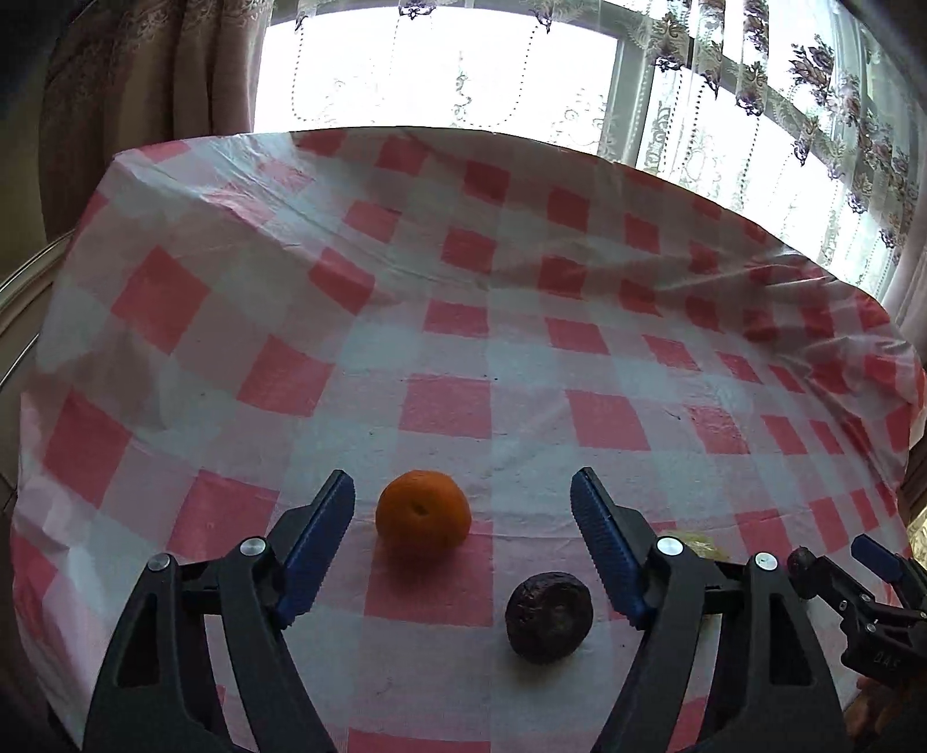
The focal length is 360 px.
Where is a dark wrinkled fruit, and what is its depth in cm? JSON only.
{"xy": [549, 616], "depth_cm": 11.4}
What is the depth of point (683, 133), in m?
0.402
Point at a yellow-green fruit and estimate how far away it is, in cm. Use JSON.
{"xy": [703, 545], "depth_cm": 13.9}
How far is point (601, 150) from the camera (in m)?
0.513
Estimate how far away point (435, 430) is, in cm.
21.7
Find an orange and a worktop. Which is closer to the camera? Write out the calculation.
Orange: at (422, 516), depth ~ 13.8 cm
Worktop: at (244, 174), depth ~ 23.9 cm
Comparison: 13.8 < 23.9
Closer: orange
